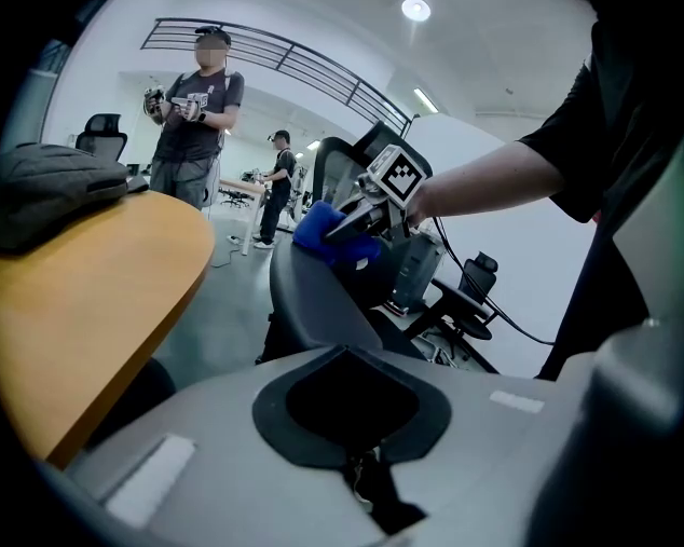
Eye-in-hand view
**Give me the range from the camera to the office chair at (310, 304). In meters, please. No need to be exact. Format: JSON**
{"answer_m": 0.14}

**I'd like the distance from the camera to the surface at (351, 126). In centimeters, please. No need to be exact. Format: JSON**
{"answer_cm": 253}

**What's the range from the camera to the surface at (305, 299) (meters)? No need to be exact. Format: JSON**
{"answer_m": 0.15}

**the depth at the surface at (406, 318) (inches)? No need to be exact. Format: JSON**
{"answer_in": 74}

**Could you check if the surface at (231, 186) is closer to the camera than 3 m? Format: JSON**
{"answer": true}

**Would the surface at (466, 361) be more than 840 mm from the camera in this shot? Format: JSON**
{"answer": true}

